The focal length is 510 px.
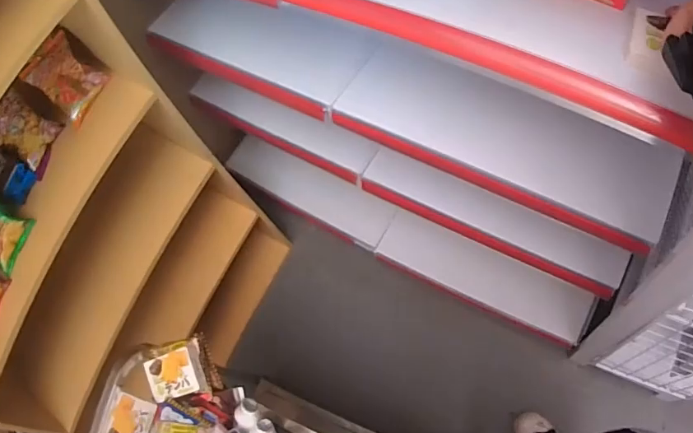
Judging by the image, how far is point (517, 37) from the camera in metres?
0.60

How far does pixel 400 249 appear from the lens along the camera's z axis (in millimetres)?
1593

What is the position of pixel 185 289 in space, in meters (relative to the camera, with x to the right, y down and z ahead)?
(-0.473, 0.210, 1.408)

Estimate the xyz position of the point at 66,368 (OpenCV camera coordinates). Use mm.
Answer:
(-721, 370, 1083)

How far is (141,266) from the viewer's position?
117.8cm

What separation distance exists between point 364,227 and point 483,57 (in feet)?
3.41

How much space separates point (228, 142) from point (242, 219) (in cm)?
37.4

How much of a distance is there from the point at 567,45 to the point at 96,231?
1.04 m

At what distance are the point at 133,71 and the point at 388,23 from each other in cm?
63.5

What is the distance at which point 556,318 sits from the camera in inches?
55.45

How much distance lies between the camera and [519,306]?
1450 mm

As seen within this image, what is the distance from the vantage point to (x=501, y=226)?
1.14 meters

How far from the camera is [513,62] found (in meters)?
0.61

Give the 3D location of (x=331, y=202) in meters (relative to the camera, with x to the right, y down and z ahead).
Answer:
(-0.050, -0.043, 1.653)

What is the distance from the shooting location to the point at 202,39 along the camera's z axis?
1.23 m

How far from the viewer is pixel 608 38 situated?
56.6 centimetres

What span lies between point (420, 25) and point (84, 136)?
761 mm
